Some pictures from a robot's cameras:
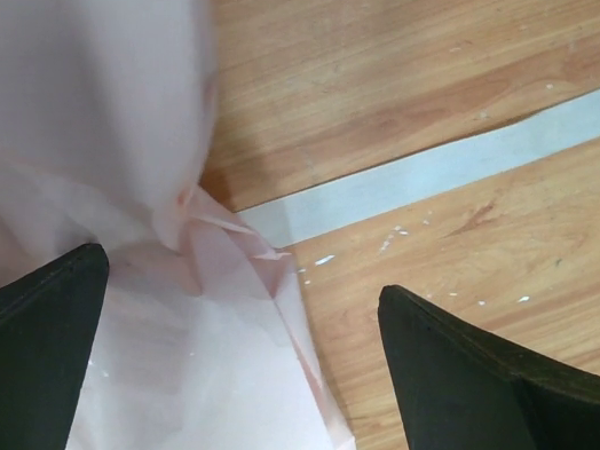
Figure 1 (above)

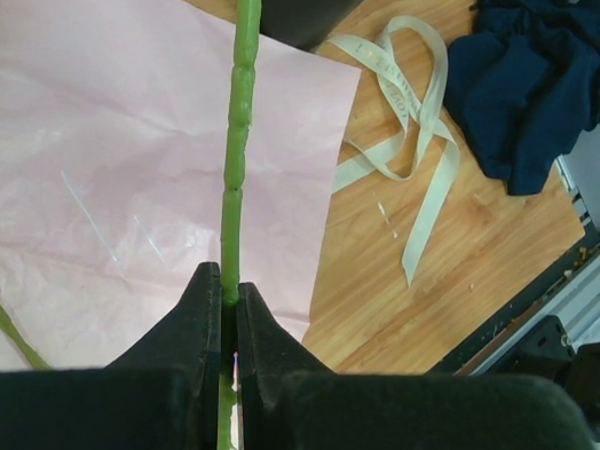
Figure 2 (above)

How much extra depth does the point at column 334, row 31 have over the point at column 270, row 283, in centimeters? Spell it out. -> eleven centimetres
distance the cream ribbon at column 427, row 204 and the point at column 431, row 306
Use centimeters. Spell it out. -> eleven centimetres
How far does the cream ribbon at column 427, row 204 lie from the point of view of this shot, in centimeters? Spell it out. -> fifty-eight centimetres
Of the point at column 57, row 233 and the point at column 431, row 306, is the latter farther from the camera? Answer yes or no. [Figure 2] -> yes
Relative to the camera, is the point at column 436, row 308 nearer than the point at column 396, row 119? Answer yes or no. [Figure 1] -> yes
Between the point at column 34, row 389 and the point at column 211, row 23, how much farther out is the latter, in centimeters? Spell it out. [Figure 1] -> six centimetres
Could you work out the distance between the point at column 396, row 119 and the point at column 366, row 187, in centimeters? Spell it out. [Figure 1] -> three centimetres
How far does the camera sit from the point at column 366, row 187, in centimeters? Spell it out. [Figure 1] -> twenty-one centimetres
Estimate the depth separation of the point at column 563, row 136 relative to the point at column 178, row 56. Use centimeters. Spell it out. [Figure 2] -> nineteen centimetres
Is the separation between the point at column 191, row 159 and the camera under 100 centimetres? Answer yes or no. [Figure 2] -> yes
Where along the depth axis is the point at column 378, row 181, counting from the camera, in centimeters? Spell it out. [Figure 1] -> twenty-one centimetres
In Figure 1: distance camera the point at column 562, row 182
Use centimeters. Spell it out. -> twenty-four centimetres
